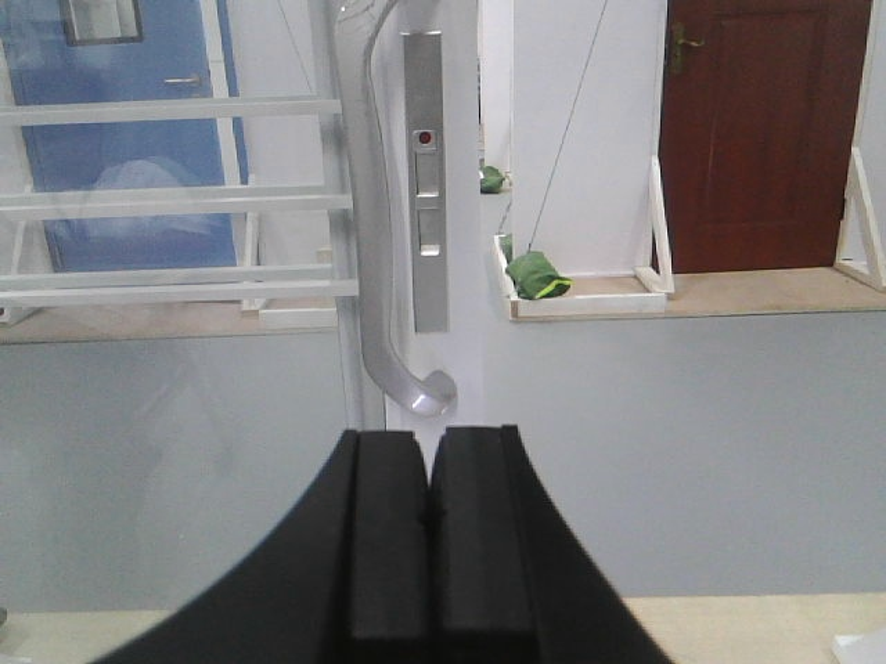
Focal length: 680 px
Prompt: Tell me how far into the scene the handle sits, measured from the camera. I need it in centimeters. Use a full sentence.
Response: From the lens, the handle is about 43.9 cm away.

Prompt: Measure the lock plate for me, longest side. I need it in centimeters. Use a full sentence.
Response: The length of the lock plate is about 21.4 cm.

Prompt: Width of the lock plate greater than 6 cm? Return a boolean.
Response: false

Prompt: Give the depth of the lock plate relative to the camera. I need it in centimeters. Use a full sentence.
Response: Measured from the camera, the lock plate is 48.8 cm away.

